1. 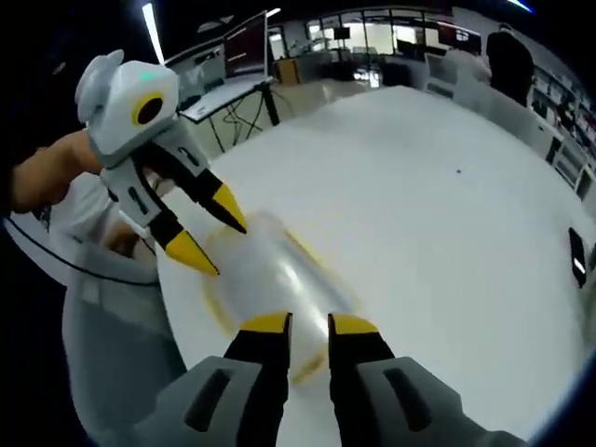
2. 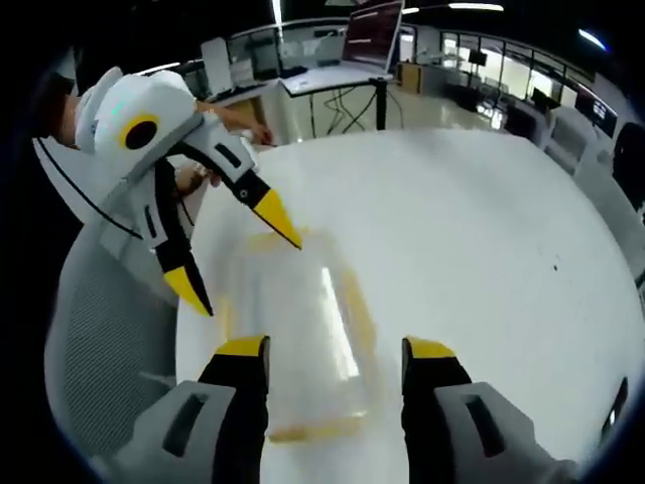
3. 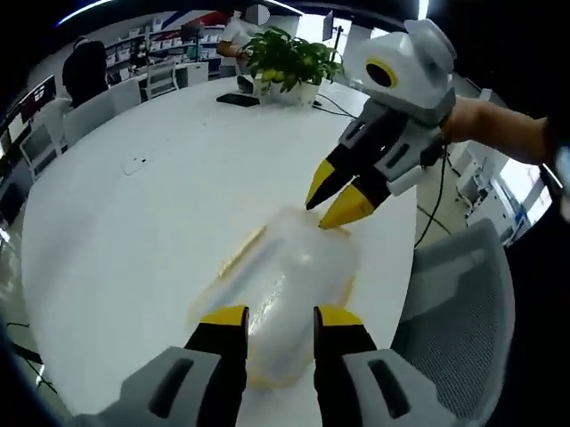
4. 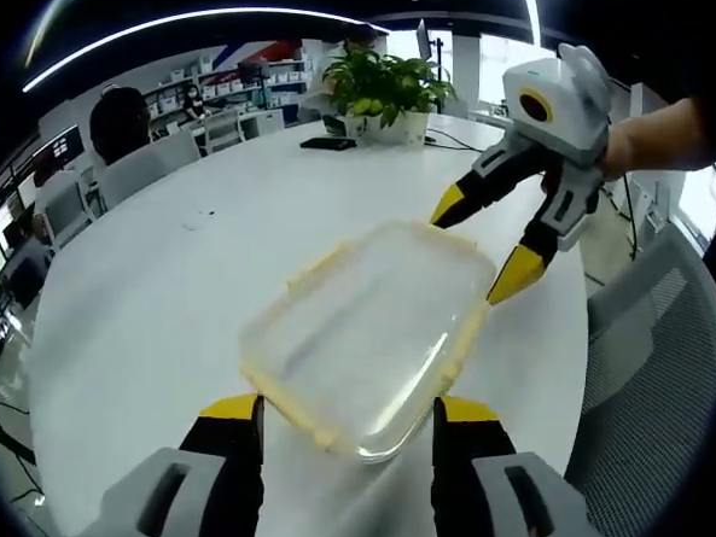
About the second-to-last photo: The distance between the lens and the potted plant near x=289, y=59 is 0.486 metres.
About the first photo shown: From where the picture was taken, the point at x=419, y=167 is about 0.332 metres away.
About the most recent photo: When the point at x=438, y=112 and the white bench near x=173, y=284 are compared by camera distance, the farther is the point at x=438, y=112.
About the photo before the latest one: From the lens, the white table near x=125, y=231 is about 0.226 metres away.
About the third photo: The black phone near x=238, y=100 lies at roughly 0.591 metres from the camera.
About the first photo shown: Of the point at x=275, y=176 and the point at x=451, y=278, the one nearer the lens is the point at x=451, y=278.
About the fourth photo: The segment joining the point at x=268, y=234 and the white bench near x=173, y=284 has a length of 0.150 metres.
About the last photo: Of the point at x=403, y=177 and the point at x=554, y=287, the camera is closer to the point at x=554, y=287.
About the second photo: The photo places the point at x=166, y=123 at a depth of 0.086 metres.
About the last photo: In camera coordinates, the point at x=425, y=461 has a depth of 0.132 metres.
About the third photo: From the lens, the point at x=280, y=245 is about 0.262 metres away.
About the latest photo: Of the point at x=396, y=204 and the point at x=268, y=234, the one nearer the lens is the point at x=268, y=234.
